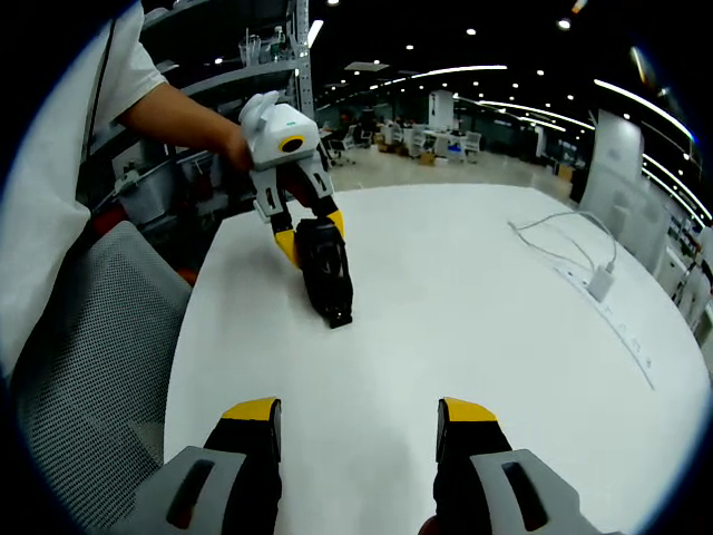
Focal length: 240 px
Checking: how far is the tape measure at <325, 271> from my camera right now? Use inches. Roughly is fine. 9
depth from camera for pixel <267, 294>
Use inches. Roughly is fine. 11
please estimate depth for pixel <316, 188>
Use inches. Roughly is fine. 10
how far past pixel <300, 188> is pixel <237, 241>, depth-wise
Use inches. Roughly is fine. 4
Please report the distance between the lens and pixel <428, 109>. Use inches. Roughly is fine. 168
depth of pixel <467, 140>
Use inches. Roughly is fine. 147
